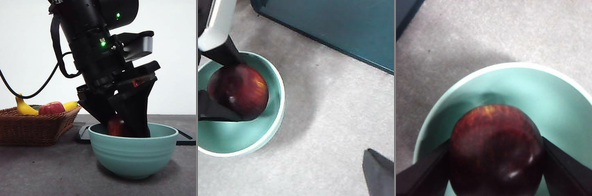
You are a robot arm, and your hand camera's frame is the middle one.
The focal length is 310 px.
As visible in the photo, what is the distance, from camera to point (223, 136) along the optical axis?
1.128ft

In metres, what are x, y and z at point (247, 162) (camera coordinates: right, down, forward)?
(-0.056, 0.074, 0.357)

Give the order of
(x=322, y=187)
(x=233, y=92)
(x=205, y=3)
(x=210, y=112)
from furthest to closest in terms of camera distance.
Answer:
(x=322, y=187)
(x=233, y=92)
(x=210, y=112)
(x=205, y=3)

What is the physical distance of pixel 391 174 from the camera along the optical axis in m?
0.102

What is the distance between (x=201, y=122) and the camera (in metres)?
0.341

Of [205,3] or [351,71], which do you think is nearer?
[205,3]

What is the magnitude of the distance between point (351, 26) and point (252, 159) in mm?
201

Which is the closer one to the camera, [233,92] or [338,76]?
[233,92]

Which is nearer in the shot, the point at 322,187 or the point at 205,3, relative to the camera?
the point at 205,3

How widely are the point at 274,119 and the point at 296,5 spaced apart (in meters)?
0.173

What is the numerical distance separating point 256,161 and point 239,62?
120mm

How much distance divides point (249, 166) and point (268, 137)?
0.063 m

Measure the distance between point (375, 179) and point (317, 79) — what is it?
0.880ft

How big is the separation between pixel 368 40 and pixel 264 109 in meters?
0.154

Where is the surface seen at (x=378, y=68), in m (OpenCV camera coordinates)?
(0.094, -0.034, 0.365)

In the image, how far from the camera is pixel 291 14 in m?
0.415

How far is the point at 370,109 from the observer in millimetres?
351

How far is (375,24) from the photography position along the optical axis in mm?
383

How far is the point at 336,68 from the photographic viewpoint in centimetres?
37.7

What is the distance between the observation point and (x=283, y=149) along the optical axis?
0.354 meters

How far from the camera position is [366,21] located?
1.270 feet

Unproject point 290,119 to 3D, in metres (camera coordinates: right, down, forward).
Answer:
(-0.007, 0.025, 0.366)

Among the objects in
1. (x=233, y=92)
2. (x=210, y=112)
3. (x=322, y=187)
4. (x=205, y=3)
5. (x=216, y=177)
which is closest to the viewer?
(x=205, y=3)
